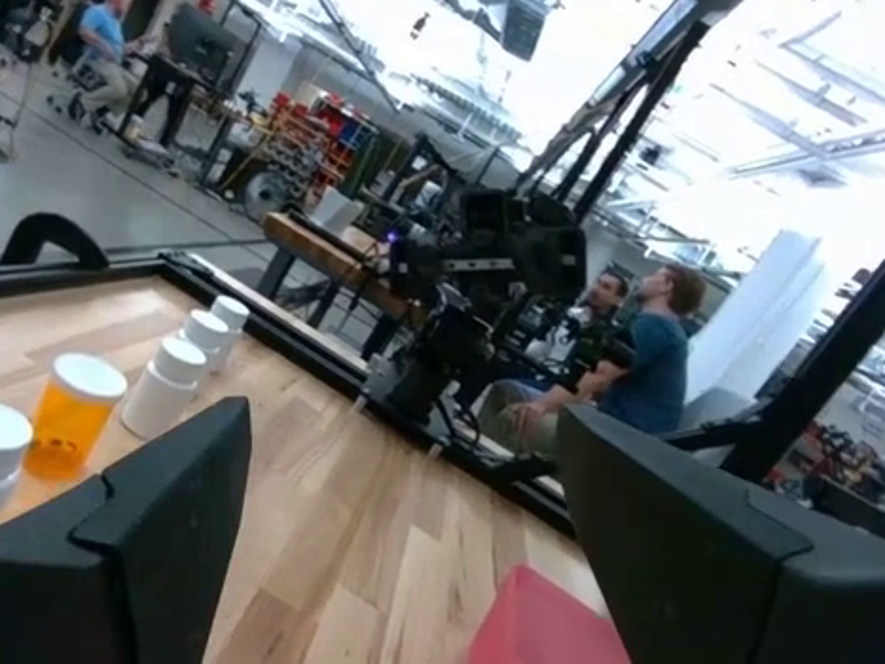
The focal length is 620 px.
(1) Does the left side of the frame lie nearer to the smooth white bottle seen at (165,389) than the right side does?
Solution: yes
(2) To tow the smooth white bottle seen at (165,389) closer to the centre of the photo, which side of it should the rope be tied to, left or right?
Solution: right
